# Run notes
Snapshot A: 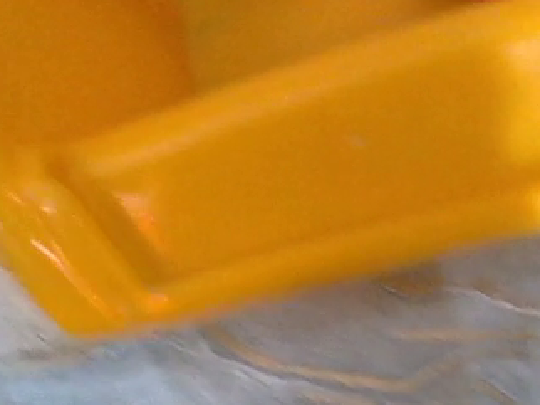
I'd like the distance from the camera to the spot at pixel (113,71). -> 0.100 m
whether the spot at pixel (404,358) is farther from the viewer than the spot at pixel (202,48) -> no
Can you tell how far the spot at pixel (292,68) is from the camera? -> 0.071 m
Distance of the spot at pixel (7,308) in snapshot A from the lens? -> 0.089 m
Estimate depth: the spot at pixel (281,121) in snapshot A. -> 0.071 m
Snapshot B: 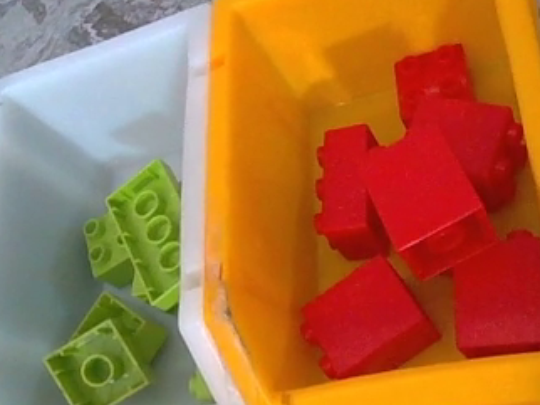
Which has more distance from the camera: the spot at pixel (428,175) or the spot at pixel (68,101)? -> the spot at pixel (68,101)
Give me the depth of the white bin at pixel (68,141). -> 0.355 m
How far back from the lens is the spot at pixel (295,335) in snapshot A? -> 0.114 m
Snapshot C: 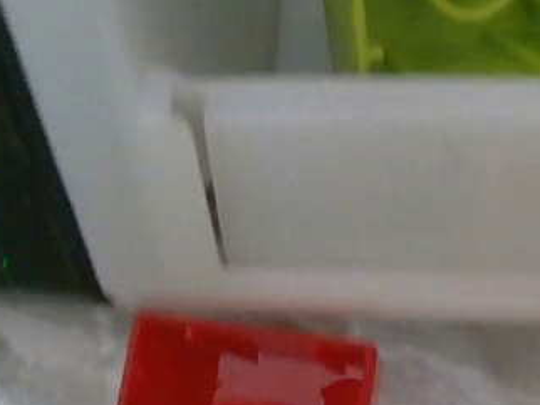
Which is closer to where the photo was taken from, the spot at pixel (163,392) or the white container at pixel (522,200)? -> the white container at pixel (522,200)
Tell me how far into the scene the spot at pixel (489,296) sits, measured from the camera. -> 0.070 m
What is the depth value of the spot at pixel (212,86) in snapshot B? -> 0.263 m
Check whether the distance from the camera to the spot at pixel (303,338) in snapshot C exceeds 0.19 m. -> no
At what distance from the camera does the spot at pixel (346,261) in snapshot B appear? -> 0.285 m
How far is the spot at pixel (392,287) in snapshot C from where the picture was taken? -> 0.072 m
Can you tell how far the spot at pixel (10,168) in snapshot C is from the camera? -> 0.072 m
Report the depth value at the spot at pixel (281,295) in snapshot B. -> 0.258 m
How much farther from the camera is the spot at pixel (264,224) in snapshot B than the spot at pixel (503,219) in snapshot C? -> 0.193 m
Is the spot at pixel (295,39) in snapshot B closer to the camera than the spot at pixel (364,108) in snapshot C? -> no
